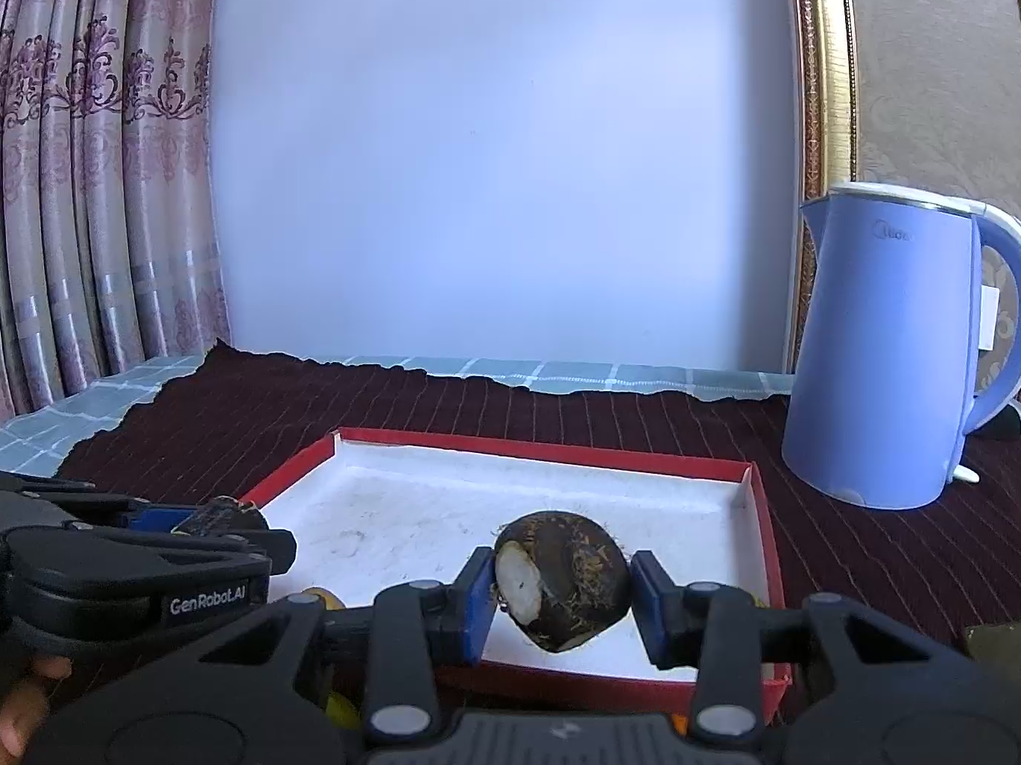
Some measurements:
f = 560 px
1. Of the two, the blue kettle at x=887, y=401 and the round brown fruit at x=560, y=570, which one is farther back?
blue kettle
2. please estimate depth for the dark ribbed cloth at x=982, y=553
Use centimetres.
30
3. With the gripper opened to 6 centimetres, will the round brown fruit at x=560, y=570 fit between the fingers?
yes
4. Please compute the straight-line distance between the dark ribbed cloth at x=982, y=553 and the round brown fruit at x=560, y=570. Use centimetres.
34
